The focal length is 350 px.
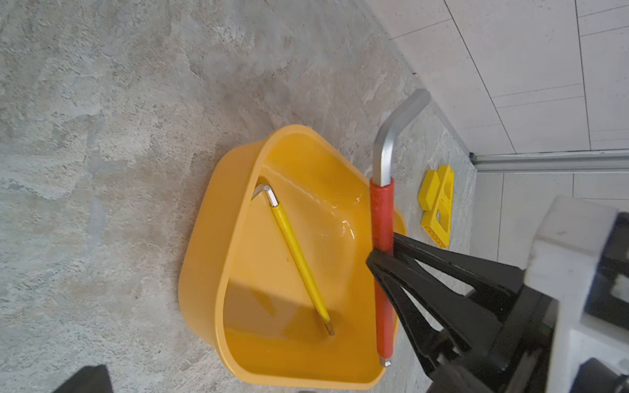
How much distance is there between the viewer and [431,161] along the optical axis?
2.080 ft

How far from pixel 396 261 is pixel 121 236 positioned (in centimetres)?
17.8

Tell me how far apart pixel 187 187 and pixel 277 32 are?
16.5 centimetres

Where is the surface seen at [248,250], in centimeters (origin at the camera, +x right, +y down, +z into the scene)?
(-5.7, 4.3, 29.3)

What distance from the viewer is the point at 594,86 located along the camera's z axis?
57.7 cm

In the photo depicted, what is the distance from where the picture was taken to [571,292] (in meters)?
0.169

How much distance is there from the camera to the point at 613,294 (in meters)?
0.164

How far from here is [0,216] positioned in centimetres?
16.2

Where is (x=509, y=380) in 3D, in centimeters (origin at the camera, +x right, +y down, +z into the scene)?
(9.9, 8.8, 19.8)

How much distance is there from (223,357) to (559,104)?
66.9 cm

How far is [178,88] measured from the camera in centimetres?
23.9

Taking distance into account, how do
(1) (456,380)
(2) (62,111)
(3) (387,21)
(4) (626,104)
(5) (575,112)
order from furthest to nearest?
(5) (575,112), (4) (626,104), (3) (387,21), (2) (62,111), (1) (456,380)

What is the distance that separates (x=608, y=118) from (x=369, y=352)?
0.586m

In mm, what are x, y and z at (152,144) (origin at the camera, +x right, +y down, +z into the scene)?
(-111, -33, 225)

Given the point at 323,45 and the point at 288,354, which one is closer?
the point at 288,354

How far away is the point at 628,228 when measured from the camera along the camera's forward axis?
0.528ft

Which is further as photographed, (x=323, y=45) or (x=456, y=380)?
(x=323, y=45)

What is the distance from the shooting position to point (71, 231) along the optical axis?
188 millimetres

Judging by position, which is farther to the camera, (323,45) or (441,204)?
(441,204)

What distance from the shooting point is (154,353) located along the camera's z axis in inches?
9.16

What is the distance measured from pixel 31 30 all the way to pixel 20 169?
0.070 metres

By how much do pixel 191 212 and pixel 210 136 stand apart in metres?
0.057

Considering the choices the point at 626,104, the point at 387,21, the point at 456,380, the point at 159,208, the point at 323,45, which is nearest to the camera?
the point at 456,380
